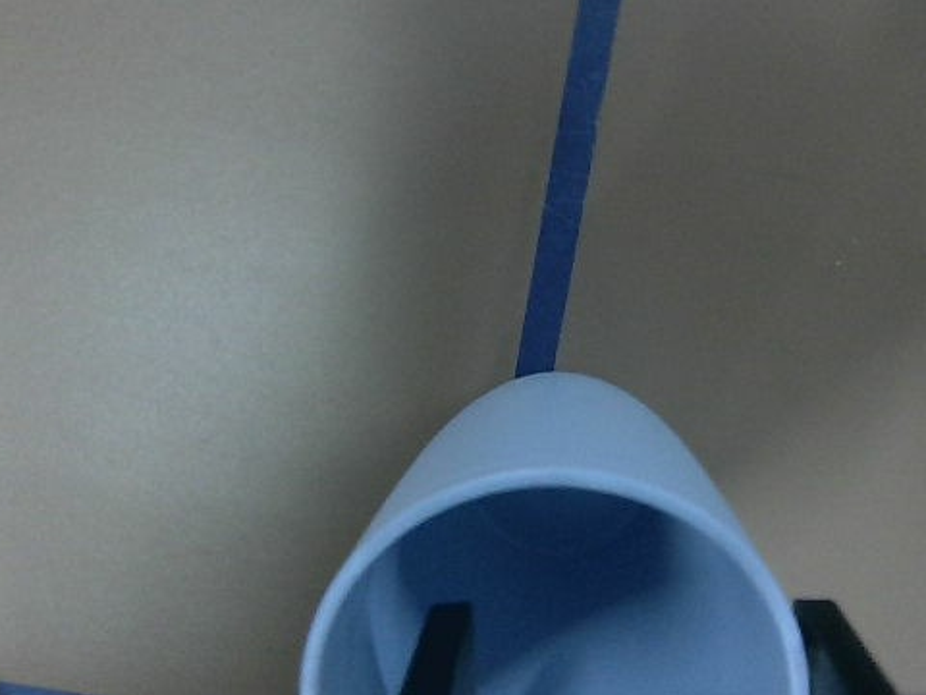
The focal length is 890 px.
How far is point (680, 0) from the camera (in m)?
0.214
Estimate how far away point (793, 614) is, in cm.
15.4
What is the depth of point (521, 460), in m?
0.137
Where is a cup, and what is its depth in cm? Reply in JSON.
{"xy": [639, 653], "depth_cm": 19.7}
